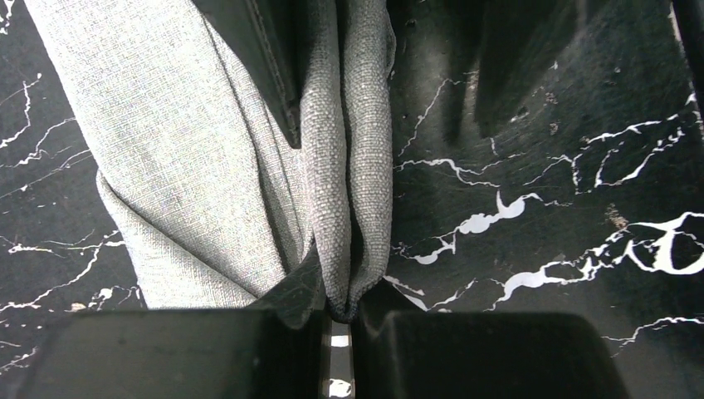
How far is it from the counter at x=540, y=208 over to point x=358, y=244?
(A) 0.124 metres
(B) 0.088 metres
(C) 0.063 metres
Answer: B
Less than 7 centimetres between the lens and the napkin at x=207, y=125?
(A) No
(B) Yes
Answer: A
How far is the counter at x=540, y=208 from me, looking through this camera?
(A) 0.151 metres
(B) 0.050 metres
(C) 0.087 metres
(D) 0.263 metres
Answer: A
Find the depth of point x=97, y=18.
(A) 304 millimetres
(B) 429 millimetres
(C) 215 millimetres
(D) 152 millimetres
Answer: D
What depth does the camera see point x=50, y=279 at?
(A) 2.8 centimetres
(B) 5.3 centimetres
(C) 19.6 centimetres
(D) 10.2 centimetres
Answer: C
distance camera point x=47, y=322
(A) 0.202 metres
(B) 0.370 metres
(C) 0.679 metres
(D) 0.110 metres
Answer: A
